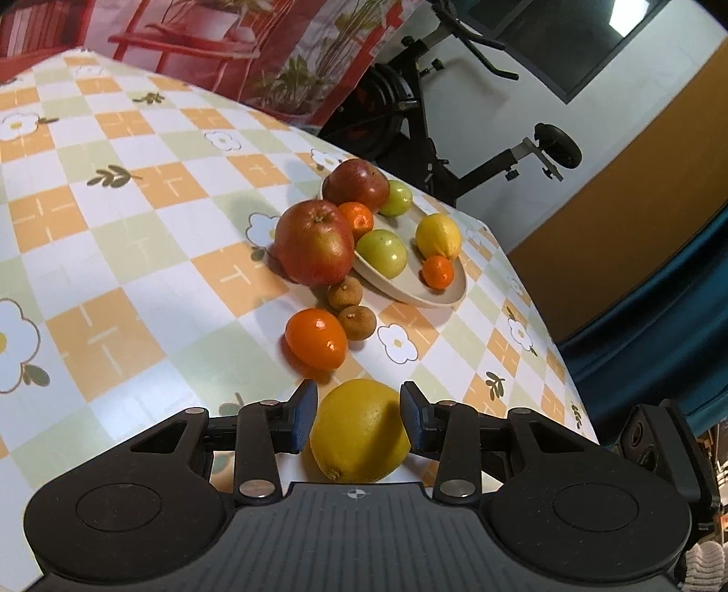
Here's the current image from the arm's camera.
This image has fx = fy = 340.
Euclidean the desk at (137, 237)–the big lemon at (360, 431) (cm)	19.0
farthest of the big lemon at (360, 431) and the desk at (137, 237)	desk
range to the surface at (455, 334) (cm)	35.3
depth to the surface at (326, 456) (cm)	14.5
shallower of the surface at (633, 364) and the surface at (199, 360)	surface at (199, 360)
